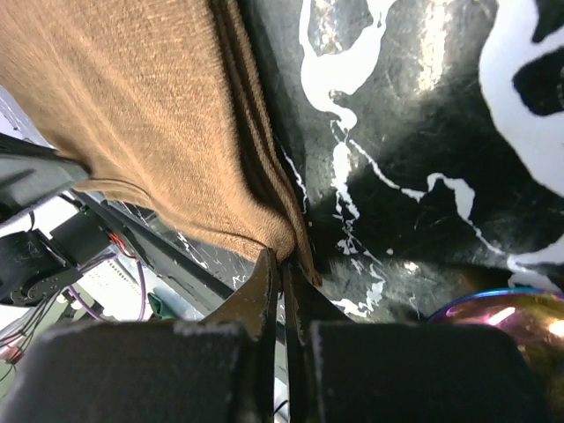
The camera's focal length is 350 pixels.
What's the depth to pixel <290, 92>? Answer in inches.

Maybe 3.5 inches.

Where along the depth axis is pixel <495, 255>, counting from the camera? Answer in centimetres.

It's 7.8 centimetres away.

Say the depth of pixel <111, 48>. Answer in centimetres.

Looks like 12.9 centimetres.

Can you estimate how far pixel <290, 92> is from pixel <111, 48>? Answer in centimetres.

Approximately 8.3 centimetres.

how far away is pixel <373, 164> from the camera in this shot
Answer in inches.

It's roughly 3.4 inches from the lens.

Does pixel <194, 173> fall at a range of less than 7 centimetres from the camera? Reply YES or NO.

NO

